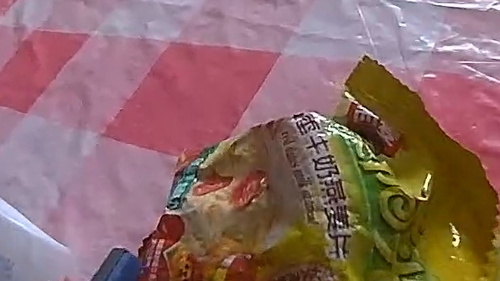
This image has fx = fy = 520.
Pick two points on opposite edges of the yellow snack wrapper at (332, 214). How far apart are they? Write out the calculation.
Real size ≈ 8.0 cm
Endpoints: (150, 233), (498, 197)
Size in the image = √((498 − 150)² + (233 − 197)²) = 350 px
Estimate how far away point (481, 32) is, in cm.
18.3
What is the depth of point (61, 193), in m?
0.178
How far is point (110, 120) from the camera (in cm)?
19.9
